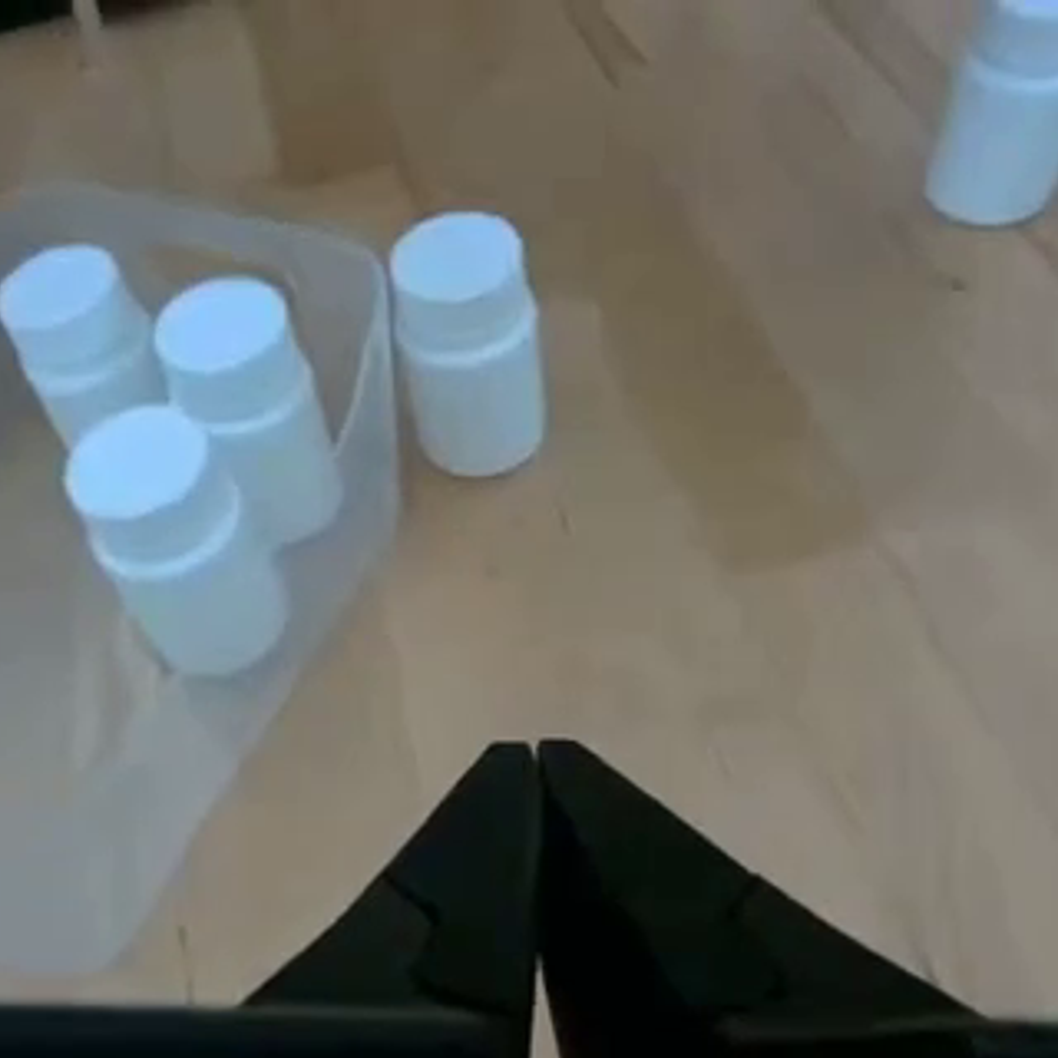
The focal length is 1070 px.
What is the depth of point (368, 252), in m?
0.400
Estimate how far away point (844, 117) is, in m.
0.401
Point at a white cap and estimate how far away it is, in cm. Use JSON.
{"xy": [461, 282], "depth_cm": 28.1}
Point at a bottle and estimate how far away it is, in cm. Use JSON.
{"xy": [1033, 61], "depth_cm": 31.4}
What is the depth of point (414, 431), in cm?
34.4
